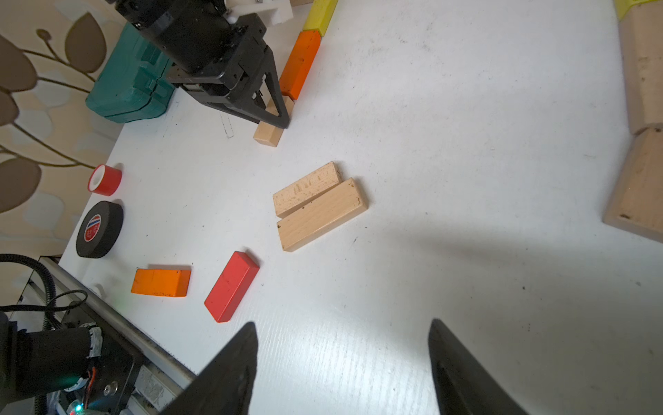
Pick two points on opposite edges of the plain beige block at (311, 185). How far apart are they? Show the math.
True size ≈ 7.6 cm
Edges: (275, 208), (337, 170)
Apparent size = √((337 - 275)² + (208 - 170)²) = 73 px
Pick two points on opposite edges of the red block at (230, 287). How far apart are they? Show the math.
True size ≈ 3.3 cm
Edges: (217, 279), (244, 295)
Apparent size = √((244 - 217)² + (295 - 279)²) = 31 px
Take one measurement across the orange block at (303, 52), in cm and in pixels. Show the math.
True size ≈ 9.4 cm
Edges: (286, 95), (313, 30)
Apparent size = √((313 - 286)² + (95 - 30)²) = 70 px
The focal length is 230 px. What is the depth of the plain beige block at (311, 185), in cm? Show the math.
Distance = focal length · true size / apparent size = 230 · 7.6 / 73 = 23.9 cm
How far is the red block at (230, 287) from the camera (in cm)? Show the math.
Distance = focal length · true size / apparent size = 230 · 3.3 / 31 = 24.5 cm
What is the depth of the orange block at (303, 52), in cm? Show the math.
Distance = focal length · true size / apparent size = 230 · 9.4 / 70 = 30.9 cm
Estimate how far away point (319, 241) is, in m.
0.230
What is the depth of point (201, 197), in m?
0.323
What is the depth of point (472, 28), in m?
0.232
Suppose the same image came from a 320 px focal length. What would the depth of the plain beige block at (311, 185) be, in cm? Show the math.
Distance = focal length · true size / apparent size = 320 · 7.6 / 73 = 33.3 cm
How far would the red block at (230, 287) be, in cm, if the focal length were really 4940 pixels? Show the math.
Distance = focal length · true size / apparent size = 4940 · 3.3 / 31 = 525.9 cm
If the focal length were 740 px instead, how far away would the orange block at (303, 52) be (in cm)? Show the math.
Distance = focal length · true size / apparent size = 740 · 9.4 / 70 = 99.4 cm
